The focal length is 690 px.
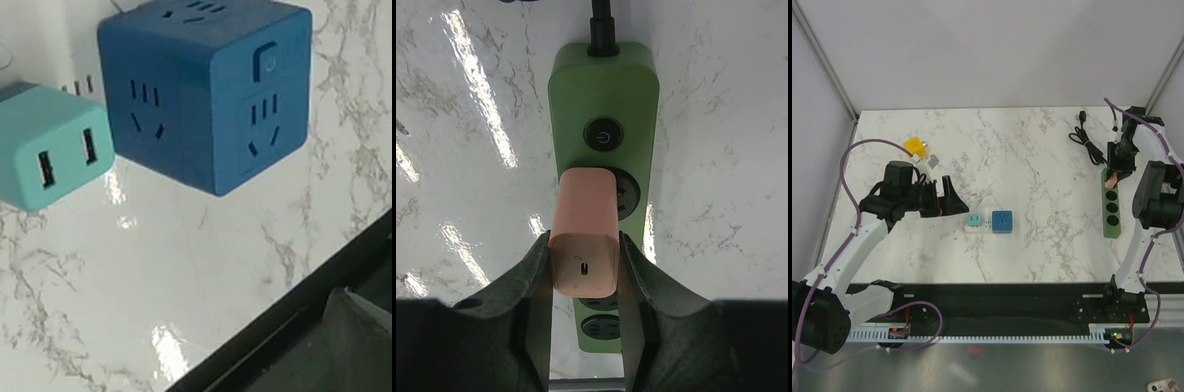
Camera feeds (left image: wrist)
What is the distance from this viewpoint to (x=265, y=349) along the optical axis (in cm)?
43.8

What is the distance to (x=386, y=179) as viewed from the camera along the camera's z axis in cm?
50.4

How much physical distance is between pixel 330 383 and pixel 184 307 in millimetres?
159

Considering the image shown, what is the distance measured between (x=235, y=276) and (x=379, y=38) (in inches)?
7.63

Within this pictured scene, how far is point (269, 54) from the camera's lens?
25.4 cm

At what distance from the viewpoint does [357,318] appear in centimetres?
13.1

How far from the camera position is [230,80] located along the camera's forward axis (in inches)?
9.68

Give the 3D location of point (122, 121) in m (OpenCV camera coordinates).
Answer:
(-0.030, -0.030, 0.281)

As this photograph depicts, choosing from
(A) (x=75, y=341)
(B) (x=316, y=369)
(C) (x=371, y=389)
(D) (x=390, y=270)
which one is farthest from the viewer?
(D) (x=390, y=270)

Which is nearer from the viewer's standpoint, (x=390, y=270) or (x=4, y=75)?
(x=4, y=75)

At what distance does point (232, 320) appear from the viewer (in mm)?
407

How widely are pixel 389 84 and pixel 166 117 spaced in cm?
27.4

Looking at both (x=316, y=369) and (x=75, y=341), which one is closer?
(x=75, y=341)

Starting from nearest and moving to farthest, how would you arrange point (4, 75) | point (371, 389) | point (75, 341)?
point (371, 389) → point (4, 75) → point (75, 341)

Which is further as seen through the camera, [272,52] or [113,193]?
[113,193]

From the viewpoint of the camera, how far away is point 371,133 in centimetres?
48.3

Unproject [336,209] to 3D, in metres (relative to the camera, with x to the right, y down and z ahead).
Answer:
(0.091, 0.009, 0.466)

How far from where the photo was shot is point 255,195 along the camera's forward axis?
0.407 meters

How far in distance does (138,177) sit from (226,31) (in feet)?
0.374

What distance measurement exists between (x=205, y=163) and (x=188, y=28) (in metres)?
0.049

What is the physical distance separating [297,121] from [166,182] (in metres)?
0.094

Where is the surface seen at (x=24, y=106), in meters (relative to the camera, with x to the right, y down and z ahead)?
(-0.057, -0.029, 0.225)

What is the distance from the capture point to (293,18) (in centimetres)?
26.1
